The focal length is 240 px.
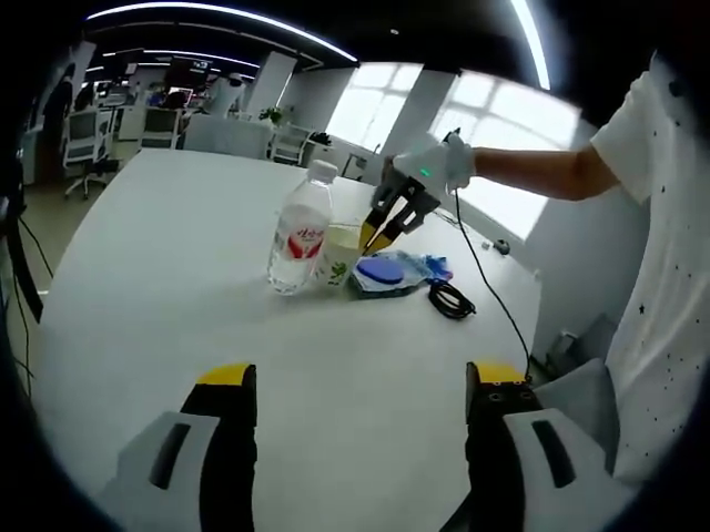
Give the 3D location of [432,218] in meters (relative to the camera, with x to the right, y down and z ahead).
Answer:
(0.415, -0.266, 1.307)

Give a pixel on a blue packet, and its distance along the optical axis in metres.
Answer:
[388,272], 0.457 metres

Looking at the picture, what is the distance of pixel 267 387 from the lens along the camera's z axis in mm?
183

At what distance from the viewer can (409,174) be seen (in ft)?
0.759

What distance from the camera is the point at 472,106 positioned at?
2.227 metres

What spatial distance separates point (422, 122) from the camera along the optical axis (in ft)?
8.859

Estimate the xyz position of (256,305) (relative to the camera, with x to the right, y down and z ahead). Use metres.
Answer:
(-0.127, 0.050, 0.263)

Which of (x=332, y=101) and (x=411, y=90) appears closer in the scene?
(x=411, y=90)

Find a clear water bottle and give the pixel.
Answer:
(300, 227)

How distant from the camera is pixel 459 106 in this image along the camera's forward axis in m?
2.339

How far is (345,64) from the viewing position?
364.1cm

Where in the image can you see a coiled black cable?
[449, 300]

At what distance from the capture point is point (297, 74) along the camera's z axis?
4616 mm

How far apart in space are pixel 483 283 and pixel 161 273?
2.765ft

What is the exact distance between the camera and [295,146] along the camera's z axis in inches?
117.88

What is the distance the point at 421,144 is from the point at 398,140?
10.697 ft

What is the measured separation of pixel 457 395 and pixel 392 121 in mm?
3756

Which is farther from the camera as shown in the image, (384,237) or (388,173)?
(384,237)

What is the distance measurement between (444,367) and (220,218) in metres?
0.465

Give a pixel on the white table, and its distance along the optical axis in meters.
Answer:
[166,288], 0.206 meters

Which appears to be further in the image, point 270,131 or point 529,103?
point 529,103

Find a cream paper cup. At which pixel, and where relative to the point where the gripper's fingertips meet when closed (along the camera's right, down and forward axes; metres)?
(341, 255), offset (-0.024, -0.062, 0.189)
